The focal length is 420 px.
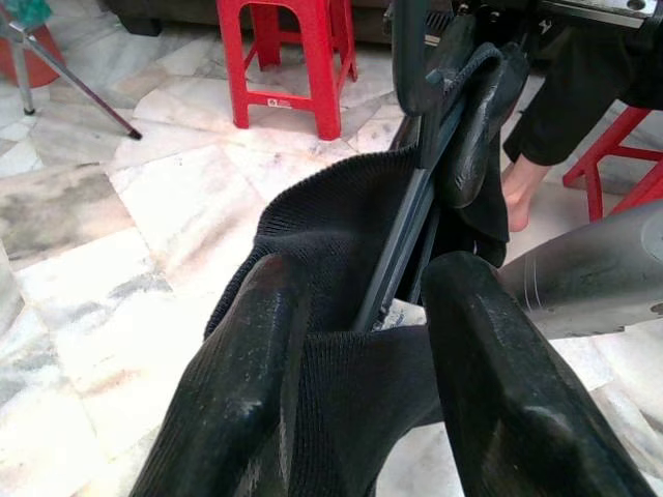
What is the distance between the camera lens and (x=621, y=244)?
326 millimetres

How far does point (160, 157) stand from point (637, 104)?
117.0 cm

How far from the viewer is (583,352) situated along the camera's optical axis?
0.920 metres

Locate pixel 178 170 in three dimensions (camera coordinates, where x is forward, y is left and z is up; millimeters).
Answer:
(1212, 464, 215)

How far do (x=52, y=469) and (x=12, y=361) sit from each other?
0.268 m

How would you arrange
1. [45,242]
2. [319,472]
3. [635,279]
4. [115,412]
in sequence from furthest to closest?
[45,242], [115,412], [635,279], [319,472]

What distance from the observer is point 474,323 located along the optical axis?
0.069 meters

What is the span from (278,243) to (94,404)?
0.958 metres

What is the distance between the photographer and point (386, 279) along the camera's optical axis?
0.121m

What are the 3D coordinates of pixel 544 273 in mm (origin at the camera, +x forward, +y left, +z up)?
(379, -186, -27)

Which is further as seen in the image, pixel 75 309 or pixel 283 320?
pixel 75 309

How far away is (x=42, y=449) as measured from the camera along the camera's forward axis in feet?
2.726

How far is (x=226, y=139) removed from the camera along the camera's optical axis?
4.191 ft

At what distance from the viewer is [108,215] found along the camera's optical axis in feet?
3.691

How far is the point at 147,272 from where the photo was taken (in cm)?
102.9

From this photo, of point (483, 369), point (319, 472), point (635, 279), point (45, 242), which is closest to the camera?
point (483, 369)

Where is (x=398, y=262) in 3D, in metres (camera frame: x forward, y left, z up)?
(0.120, -0.017, -0.005)

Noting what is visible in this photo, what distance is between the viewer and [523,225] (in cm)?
95.8

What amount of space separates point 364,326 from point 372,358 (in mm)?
17

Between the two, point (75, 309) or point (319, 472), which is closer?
point (319, 472)

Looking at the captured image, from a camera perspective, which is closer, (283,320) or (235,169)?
(283,320)

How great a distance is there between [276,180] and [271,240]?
1085 mm

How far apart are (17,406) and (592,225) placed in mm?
1096
